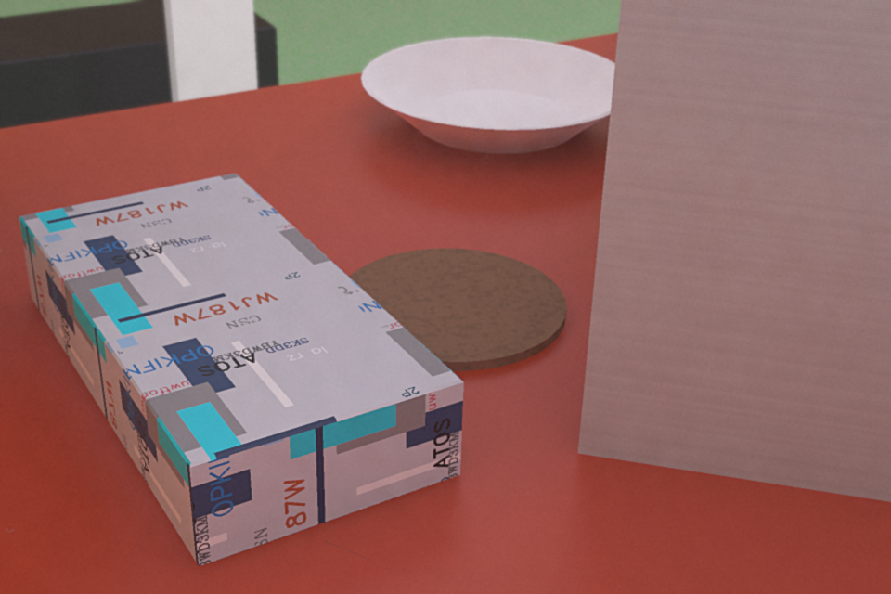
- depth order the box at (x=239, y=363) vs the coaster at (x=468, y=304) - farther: the coaster
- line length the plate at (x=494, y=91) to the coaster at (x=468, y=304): 247mm
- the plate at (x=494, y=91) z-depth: 708mm
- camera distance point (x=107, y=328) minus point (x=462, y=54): -313mm
